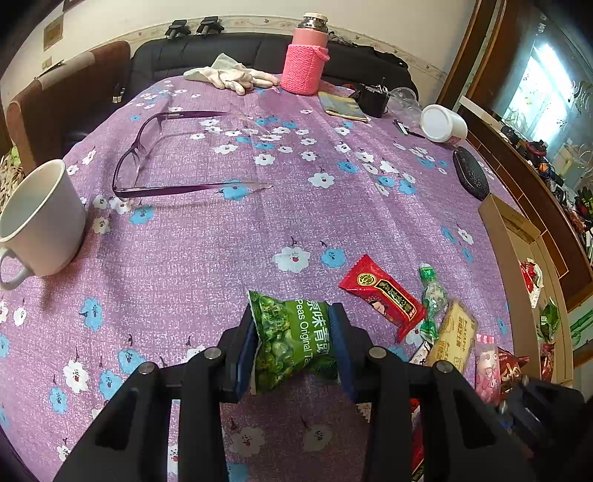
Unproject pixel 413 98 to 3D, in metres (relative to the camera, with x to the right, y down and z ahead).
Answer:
(0.264, -0.337, 0.374)

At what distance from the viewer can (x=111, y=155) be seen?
0.609ft

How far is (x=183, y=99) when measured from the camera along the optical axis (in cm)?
30.7

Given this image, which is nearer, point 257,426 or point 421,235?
point 257,426

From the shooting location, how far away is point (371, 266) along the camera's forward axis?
0.163m

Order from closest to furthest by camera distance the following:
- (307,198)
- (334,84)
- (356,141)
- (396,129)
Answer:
(307,198) < (356,141) < (396,129) < (334,84)

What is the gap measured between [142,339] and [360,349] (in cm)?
12.4

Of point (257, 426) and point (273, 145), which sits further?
point (273, 145)

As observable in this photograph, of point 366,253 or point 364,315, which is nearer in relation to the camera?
point 364,315

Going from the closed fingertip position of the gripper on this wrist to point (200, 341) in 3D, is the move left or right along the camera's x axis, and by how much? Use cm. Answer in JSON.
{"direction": "left", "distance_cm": 5.6}

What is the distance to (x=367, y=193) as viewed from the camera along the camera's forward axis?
22.0cm

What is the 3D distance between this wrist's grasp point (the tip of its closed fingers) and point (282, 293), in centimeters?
2.0

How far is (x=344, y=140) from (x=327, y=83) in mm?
278

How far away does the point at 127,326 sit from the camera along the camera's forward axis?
0.110m

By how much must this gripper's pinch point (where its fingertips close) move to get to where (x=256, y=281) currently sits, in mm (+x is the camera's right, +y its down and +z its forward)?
(-26, -13, 19)

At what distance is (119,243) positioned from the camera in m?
0.140

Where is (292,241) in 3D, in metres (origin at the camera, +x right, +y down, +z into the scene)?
(-0.002, -0.006, 0.172)

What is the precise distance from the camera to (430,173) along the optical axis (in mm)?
290

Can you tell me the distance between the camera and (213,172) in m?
0.200

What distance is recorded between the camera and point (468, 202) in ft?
0.903

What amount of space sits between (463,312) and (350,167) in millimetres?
190

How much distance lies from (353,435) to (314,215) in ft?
0.553

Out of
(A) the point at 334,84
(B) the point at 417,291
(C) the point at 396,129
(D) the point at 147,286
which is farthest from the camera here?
(A) the point at 334,84

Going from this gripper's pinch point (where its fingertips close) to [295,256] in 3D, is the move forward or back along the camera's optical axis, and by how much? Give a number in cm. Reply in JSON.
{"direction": "forward", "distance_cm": 3.5}

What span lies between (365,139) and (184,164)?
25.4 centimetres

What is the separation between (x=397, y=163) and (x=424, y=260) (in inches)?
6.29

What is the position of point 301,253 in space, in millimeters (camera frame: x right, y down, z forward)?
(5, 3, 168)
